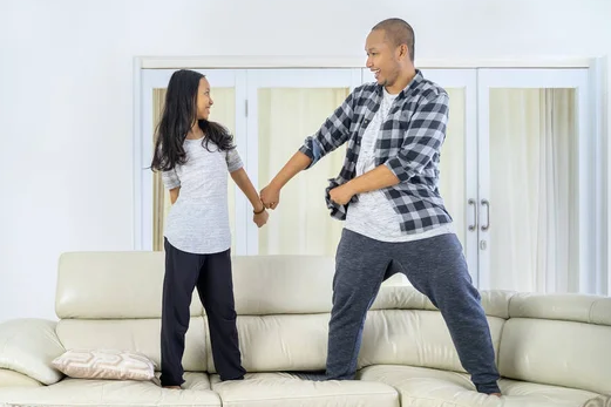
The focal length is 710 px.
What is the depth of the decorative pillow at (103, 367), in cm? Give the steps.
Opposite edges: (51, 363), (154, 366)
True span ~ 35.7 cm
Apparent span = sqrt((154 - 51)**2 + (366 - 363)**2) = 103 px
Distance = focal length * true span / apparent span = 710 * 35.7 / 103 = 246.1 cm
